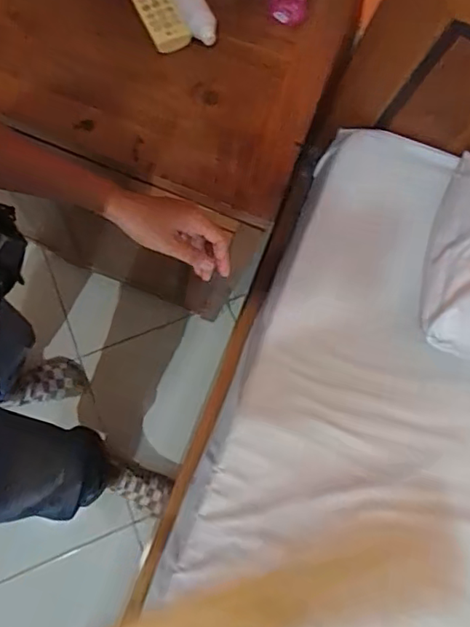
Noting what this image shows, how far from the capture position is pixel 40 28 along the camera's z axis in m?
0.70

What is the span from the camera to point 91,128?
0.69 metres

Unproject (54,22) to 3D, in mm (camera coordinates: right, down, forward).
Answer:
(-251, -405, 699)

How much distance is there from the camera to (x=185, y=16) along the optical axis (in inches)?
27.60

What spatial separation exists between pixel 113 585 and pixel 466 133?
1.17 metres

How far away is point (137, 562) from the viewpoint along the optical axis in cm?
128.0

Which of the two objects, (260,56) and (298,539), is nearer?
(260,56)

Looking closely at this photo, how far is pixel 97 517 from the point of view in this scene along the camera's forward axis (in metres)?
1.32

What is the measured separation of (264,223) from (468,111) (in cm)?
47.7

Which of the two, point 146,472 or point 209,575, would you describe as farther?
point 146,472

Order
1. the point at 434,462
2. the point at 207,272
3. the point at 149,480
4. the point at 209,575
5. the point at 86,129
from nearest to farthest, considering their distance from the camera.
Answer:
the point at 207,272
the point at 86,129
the point at 209,575
the point at 434,462
the point at 149,480

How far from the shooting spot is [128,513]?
4.322 feet

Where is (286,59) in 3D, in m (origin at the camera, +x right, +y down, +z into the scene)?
(0.072, -0.357, 0.737)

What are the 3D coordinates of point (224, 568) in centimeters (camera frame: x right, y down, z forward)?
(-1.9, 35.9, 84.0)

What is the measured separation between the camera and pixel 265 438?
89.2 centimetres

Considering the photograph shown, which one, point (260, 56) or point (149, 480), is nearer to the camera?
point (260, 56)

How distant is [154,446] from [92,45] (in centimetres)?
91.5

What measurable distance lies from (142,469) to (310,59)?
37.72 inches

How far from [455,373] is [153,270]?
648 millimetres

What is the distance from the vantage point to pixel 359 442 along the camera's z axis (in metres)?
0.91

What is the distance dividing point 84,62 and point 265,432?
613mm

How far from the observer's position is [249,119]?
2.370ft

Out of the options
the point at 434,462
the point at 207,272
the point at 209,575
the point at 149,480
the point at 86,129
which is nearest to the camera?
the point at 207,272
